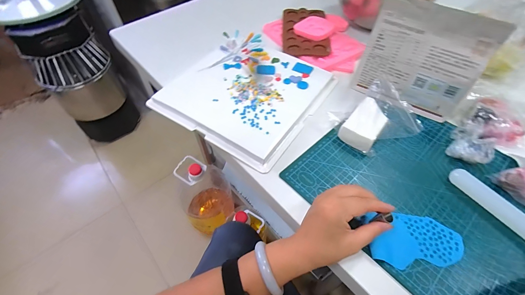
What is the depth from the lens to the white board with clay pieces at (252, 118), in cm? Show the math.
Edges: (147, 104), (335, 81)
Physical size across the line of sight: about 36.5 cm
Size in the image = sqrt((335 - 147)^2 + (104 - 81)^2) = 189 px
Focal length: about 260 px
Depth = focal length * physical size / size in the image = 260 * 36.5 / 189 = 50.2 cm
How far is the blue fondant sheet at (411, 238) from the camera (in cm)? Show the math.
Edges: (370, 243), (462, 256)
Physical size across the line of sight: about 12.2 cm
Size in the image = sqrt((462 - 370)^2 + (256 - 243)^2) = 93 px
Depth = focal length * physical size / size in the image = 260 * 12.2 / 93 = 34.1 cm
